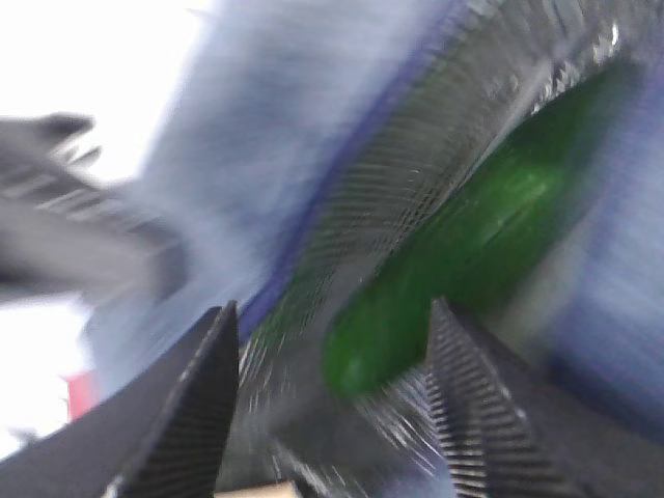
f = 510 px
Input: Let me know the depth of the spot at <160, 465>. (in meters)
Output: 0.071
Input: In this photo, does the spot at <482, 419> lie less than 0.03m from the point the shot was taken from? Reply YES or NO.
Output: NO
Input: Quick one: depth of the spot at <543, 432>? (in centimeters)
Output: 7.0
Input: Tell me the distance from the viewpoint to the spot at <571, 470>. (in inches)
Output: 2.4
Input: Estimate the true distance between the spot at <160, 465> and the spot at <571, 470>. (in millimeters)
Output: 53
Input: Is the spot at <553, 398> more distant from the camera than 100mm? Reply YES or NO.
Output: NO
